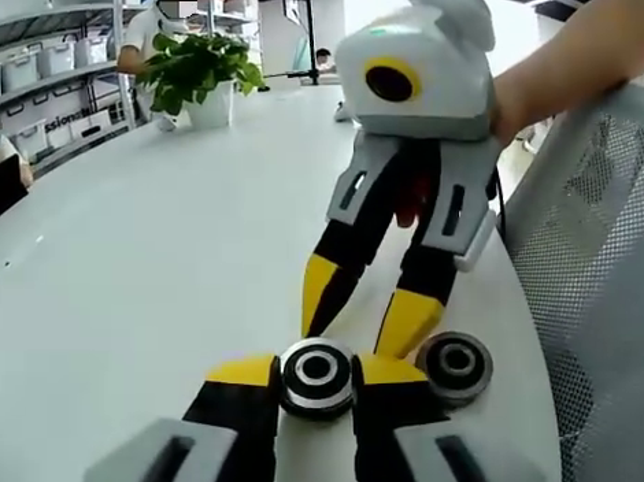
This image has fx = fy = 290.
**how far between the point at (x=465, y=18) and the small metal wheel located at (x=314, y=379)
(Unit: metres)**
Around 0.178 m.

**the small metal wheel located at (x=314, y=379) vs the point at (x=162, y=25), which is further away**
The point at (x=162, y=25) is farther.

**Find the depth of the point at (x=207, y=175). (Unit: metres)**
Approximately 0.399 m.

